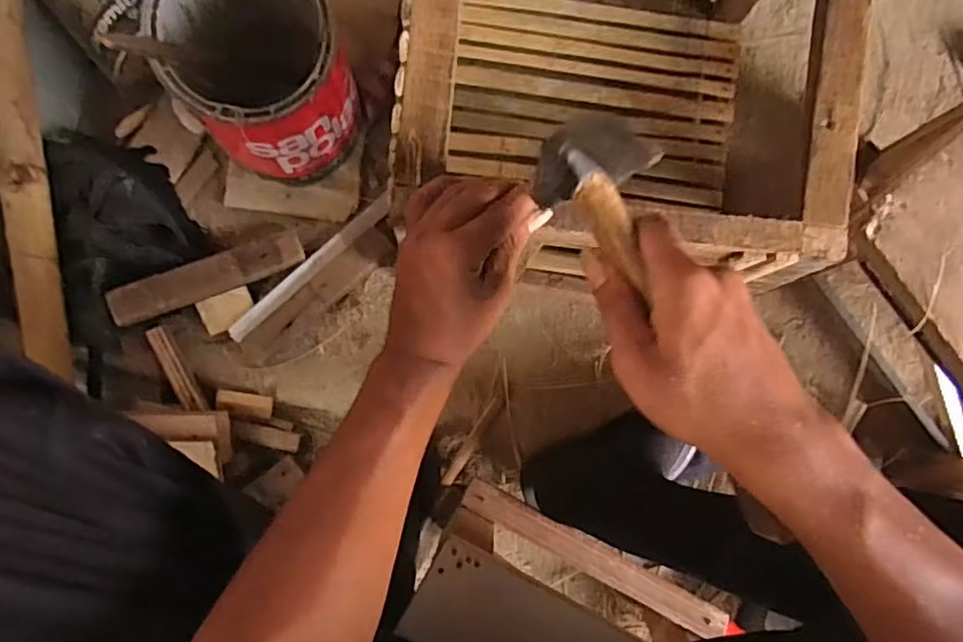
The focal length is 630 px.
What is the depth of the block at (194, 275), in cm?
64.3
